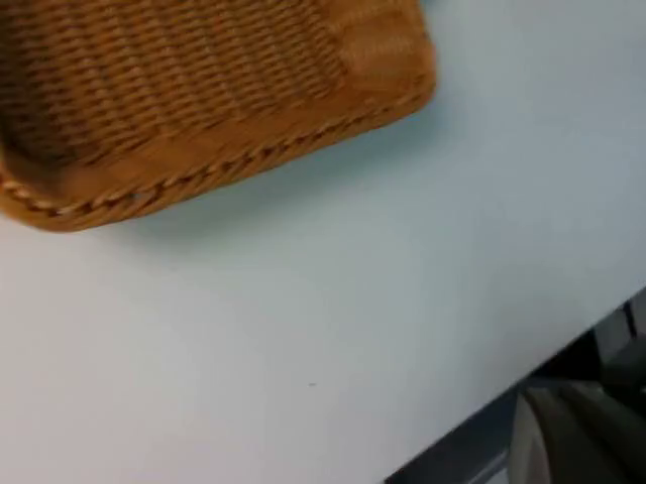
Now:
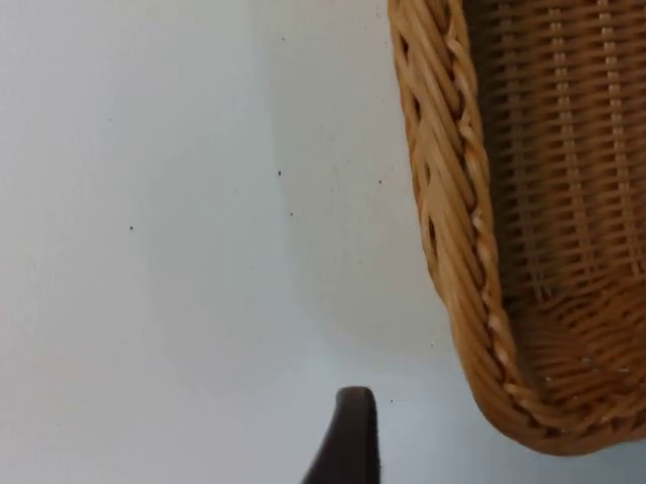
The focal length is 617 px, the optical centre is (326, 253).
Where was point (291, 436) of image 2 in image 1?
out of view
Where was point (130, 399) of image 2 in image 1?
out of view
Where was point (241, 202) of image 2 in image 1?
out of view
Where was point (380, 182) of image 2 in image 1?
out of view
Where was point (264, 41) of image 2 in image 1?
out of view
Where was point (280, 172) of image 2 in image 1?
out of view
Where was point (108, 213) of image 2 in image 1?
out of view
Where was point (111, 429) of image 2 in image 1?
out of view
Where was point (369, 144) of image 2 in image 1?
out of view
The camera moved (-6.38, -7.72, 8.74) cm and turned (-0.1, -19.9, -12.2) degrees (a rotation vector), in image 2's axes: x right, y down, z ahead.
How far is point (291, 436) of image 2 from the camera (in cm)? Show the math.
Match in image 1: out of view, so can't triangulate
Estimated depth ≈ 22.2 cm
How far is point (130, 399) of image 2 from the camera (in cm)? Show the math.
Match in image 1: out of view, so can't triangulate
Estimated depth ≈ 20.6 cm
